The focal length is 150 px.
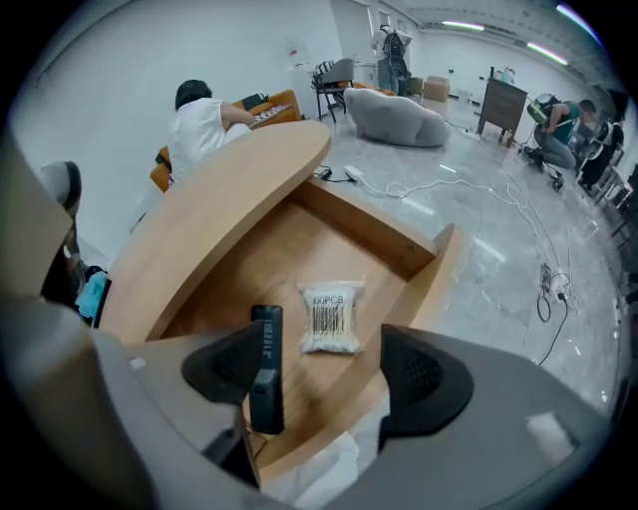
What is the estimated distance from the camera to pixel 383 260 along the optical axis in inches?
8.34

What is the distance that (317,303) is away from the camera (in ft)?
0.582

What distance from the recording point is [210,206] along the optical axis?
0.550ft

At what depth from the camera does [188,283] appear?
4.56 inches

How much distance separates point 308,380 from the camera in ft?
0.518

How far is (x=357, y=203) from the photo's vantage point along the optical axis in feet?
0.610

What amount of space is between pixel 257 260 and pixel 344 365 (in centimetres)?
19.7

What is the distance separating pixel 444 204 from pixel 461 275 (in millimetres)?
395

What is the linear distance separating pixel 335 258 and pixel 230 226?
14.5cm

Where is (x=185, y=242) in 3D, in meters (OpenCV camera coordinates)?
(-0.161, -0.010, 0.143)

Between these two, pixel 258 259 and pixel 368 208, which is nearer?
pixel 368 208

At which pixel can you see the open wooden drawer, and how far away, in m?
(400, 250), 0.185 m

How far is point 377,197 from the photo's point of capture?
0.740 meters

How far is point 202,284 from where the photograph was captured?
219 mm

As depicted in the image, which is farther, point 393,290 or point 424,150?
point 424,150

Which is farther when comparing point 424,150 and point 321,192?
point 424,150

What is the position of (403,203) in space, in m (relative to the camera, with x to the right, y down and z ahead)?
(0.411, -0.239, 0.685)

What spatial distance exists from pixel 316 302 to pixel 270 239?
13.2 cm
